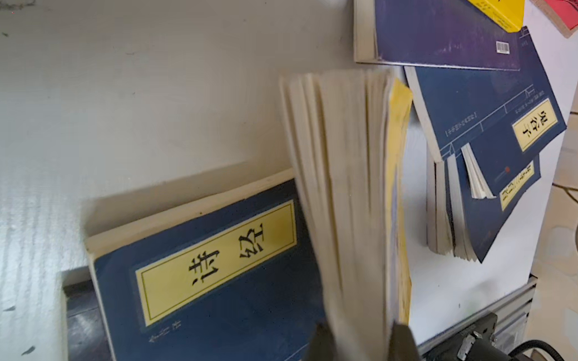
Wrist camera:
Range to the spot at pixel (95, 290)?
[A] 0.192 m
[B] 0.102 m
A
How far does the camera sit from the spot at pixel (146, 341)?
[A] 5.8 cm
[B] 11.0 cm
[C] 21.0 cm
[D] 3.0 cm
C
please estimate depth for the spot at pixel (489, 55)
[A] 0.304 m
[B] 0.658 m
A
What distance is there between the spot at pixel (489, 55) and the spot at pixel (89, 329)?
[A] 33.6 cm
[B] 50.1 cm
A
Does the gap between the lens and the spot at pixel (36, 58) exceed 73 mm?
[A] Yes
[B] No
A
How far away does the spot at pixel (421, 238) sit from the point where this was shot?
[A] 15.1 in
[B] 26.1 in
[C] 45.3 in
A
